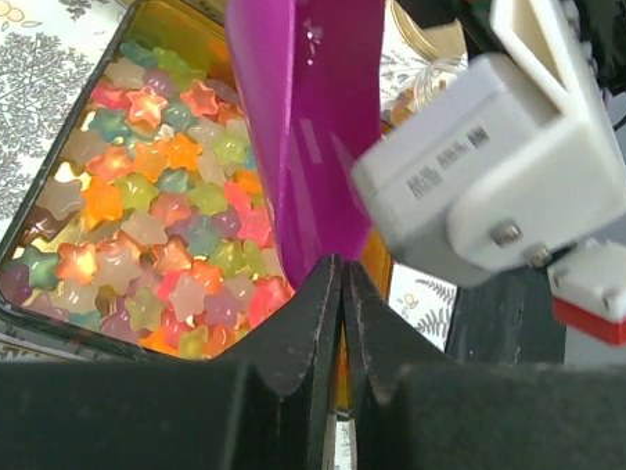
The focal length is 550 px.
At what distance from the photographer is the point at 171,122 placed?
29.1cm

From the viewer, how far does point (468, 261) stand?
0.110 metres

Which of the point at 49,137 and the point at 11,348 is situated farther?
the point at 49,137

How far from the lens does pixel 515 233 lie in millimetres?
101

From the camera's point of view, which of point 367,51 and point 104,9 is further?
point 104,9

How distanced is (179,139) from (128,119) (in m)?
0.027

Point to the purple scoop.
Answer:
(302,74)

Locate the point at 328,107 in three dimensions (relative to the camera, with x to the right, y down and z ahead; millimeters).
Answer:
(6, -45, 190)

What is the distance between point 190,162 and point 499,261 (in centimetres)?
21.2

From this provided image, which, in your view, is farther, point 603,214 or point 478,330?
point 478,330

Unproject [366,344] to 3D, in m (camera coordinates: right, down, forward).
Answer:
(0.009, 0.017, 0.087)

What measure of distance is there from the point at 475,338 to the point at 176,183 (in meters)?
0.235

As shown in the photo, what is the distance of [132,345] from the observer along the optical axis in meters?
0.210

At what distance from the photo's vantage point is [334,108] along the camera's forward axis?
0.624 ft

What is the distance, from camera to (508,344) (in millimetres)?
402

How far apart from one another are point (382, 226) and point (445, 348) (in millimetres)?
280

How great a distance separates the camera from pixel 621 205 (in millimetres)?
104

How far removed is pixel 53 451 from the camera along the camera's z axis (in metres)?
0.032
